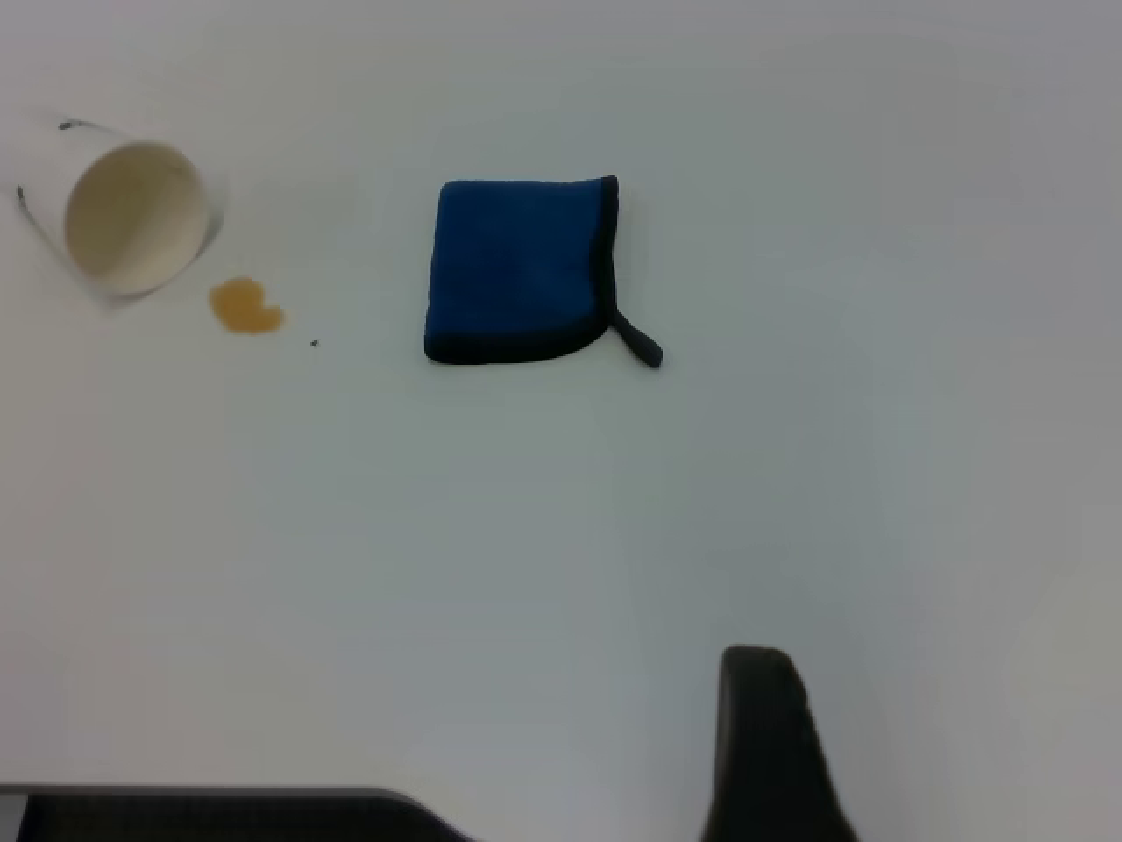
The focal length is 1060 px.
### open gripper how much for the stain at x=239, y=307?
3 cm

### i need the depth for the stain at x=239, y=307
62 cm

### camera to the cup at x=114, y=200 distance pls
62 cm

